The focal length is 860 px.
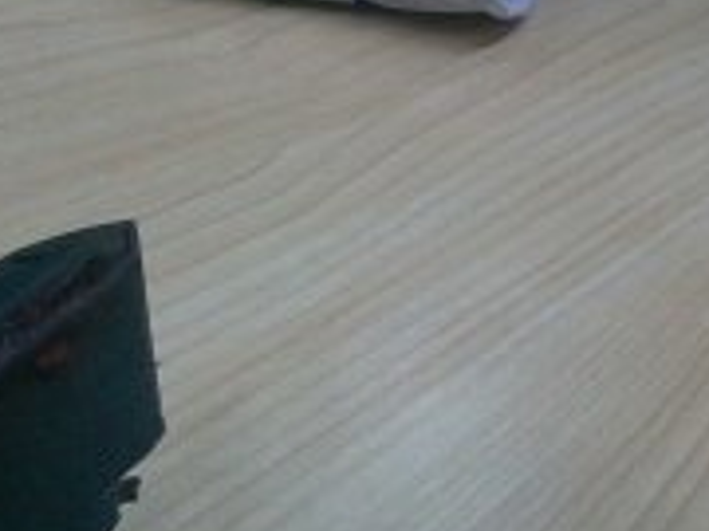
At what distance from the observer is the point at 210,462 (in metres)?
0.15

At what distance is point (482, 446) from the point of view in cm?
15.0

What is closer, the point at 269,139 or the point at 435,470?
the point at 435,470

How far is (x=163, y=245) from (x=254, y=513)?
0.07m

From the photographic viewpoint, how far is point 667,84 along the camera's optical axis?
0.793 ft

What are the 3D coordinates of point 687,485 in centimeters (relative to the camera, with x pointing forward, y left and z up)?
(14.3, -5.8, -3.8)

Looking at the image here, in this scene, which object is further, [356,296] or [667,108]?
[667,108]

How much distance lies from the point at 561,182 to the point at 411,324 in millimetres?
61

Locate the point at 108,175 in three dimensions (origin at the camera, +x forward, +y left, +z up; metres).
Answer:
(0.206, 0.055, 0.021)

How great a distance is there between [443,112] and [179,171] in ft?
0.23

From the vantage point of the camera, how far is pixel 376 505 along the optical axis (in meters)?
0.14

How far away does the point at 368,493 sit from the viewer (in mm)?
143

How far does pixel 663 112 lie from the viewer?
0.23 m

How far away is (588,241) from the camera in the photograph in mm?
189

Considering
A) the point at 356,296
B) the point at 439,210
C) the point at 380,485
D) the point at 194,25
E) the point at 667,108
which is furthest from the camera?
the point at 194,25

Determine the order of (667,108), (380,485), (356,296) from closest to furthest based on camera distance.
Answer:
(380,485) < (356,296) < (667,108)

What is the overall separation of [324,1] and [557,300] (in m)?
0.14

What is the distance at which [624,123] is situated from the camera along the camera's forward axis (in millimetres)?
226

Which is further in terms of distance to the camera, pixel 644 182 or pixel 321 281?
pixel 644 182

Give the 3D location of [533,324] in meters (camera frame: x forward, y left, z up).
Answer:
(0.171, -0.037, -0.012)

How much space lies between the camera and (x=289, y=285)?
17.9cm

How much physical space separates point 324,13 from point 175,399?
150 mm

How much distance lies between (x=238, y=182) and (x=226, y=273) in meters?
0.03
